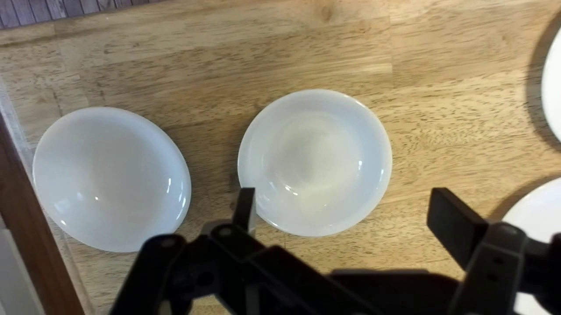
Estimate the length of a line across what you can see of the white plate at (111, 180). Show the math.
Real size ~ 13.5 cm
Edge pixels: (45, 211), (175, 145)
Size in the image = sqrt((175 - 45)**2 + (211 - 145)**2) = 146 px
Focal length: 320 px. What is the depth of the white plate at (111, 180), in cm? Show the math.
Depth = focal length * real size / size in the image = 320 * 13.5 / 146 = 29.6 cm
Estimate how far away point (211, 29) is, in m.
0.283
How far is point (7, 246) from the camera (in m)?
1.313
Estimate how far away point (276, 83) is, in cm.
29.7
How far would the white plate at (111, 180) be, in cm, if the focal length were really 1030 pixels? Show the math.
Depth = focal length * real size / size in the image = 1030 * 13.5 / 146 = 95.2 cm
